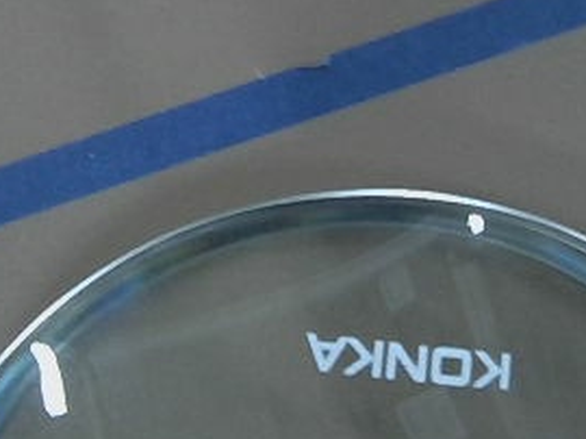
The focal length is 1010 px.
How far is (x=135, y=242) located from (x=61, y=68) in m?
0.035

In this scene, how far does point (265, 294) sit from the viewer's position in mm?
194

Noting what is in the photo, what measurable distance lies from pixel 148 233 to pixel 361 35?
0.055m

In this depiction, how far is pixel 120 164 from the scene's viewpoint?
190 millimetres

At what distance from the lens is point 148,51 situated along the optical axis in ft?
0.612

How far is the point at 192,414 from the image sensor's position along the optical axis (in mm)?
198

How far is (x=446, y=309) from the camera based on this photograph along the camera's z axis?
0.194 m

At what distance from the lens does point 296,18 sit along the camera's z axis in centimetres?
18.6

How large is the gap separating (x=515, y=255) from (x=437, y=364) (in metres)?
0.026

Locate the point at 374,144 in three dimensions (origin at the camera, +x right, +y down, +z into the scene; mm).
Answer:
(15, -14, 190)

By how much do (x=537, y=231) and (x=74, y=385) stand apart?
94mm

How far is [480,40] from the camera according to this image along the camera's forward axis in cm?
18.7

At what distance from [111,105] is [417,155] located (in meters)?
0.058

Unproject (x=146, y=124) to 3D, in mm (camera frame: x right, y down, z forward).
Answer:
(-27, -18, 189)

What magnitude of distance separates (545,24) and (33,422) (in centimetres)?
12.4

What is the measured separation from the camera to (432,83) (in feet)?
0.618

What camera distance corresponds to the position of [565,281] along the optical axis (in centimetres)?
19.3

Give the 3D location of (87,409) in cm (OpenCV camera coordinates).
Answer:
(-3.9, 3.6, 19.7)
